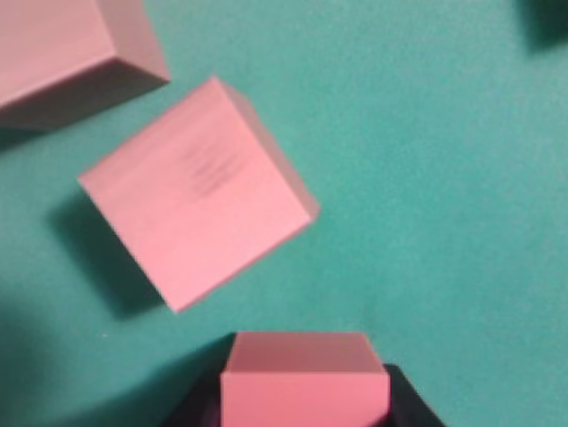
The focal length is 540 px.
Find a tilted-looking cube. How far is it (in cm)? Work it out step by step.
Pixel: (196, 189)
Endpoints: (150, 124), (251, 263)
Span in pixels = √((251 - 150)² + (263 - 124)²) = 172 px
Physical span ≈ 2.9 cm
Distance = focal length · physical span / span in pixels = 540 · 2.9 / 172 = 9.1 cm
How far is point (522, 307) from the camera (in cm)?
12.2
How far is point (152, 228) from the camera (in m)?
0.10
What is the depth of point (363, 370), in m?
0.10
